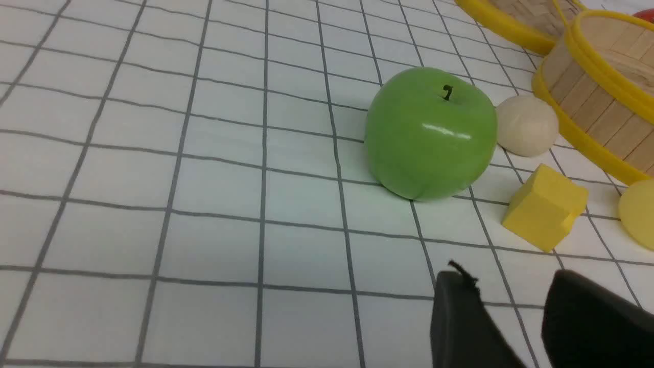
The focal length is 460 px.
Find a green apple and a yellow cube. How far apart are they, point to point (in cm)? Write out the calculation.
Green apple: at (431, 133), depth ≈ 24.2 cm
Yellow cube: at (543, 206), depth ≈ 27.9 cm
Gap in the image plane ≈ 8.5 cm
Depth gap = 27.9 − 24.2 = 3.7 cm
Total distance = √(gap in the image plane² + depth gap²) = √(8.5² + 3.7²) = 9.3 cm
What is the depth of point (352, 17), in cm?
43.9
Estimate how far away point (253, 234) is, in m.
0.231
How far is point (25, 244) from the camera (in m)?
0.193
